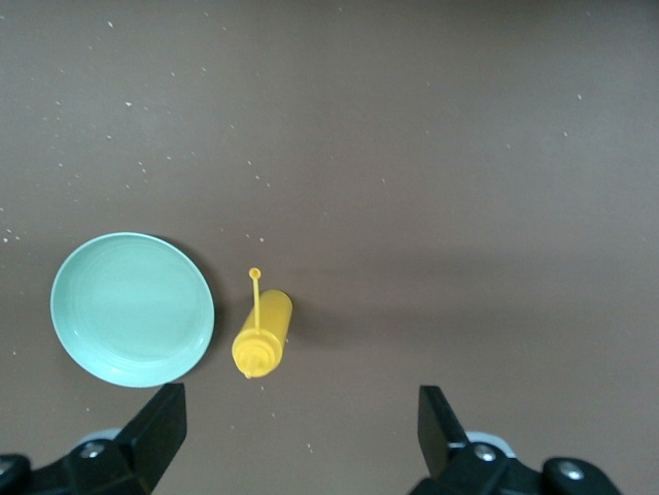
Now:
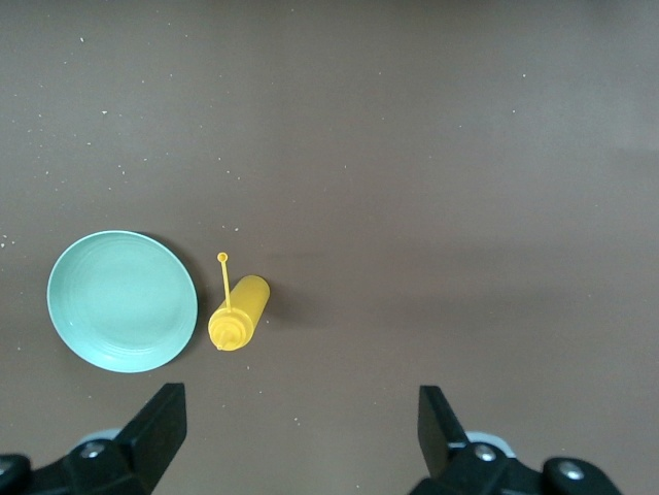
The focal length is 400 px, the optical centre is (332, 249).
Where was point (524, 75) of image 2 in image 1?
[580, 96]
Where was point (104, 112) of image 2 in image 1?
[128, 104]
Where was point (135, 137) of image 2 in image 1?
[159, 133]
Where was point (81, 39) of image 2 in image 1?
[110, 24]
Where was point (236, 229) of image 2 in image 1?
[261, 239]
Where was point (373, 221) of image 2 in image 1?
[408, 240]
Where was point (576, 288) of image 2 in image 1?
[615, 323]
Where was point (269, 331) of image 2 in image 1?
[289, 351]
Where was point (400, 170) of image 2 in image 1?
[441, 188]
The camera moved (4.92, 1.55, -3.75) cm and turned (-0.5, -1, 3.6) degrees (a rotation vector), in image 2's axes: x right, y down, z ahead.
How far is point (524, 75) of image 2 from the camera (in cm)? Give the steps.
In image 1: (580, 96)
Lens distortion: small
Corrected for the turn = (580, 96) rotated by (0.5, 1, -3.6) degrees = (580, 75)
Parallax in x = 580 − 524 = 56 px
Pixels from centre = 580 − 332 = 248 px
Depth = (focal length × move right − pixels from centre × move ahead) / parallax = (400 × 4.92 − 248 × (-3.75)) / 56 = (1968 − (-930)) / 56 = 2898 / 56 = 51.8 cm
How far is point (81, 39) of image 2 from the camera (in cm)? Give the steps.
In image 1: (110, 24)
Lens distortion: small
Corrected for the turn = (110, 24) rotated by (0.5, 1, -3.6) degrees = (104, 36)
Parallax in x = 104 − 81 = 23 px
Pixels from centre = 104 − 332 = -228 px
Depth = (focal length × move right − pixels from centre × move ahead) / parallax = (400 × 4.92 − (-228) × (-3.75)) / 23 = (1968 − 855) / 23 = 1113 / 23 = 48.4 cm
